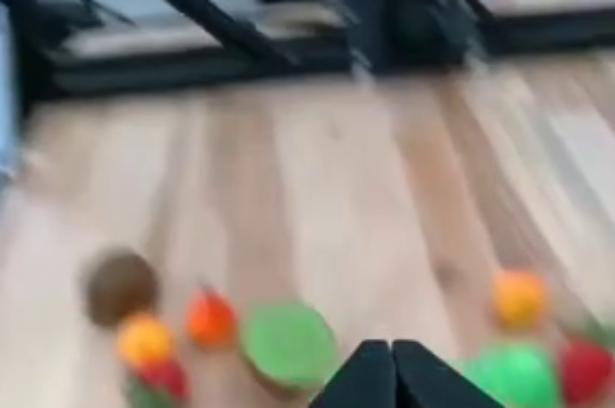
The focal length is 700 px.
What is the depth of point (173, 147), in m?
0.596
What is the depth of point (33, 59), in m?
0.639
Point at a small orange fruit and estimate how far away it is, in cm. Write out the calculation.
Pixel: (145, 344)
Endpoints: (117, 341), (173, 341)
Span in pixels = 173 - 117 = 56 px
Actual span: about 3.2 cm
Distance from the camera = focal length * actual span / span in pixels = 700 * 3.2 / 56 = 40.0 cm
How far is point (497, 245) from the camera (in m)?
0.469
